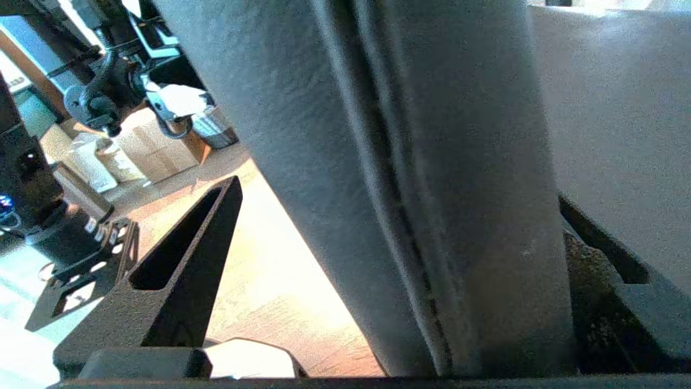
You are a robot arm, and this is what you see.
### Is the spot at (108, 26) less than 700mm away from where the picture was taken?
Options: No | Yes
Yes

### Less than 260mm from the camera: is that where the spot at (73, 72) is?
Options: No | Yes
No

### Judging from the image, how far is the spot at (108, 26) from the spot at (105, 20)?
6mm

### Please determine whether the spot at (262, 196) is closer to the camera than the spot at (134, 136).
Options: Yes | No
Yes

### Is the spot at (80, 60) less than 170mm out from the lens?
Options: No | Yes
No

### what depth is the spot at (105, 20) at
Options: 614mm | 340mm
340mm

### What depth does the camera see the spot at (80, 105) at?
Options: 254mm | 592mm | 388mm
388mm

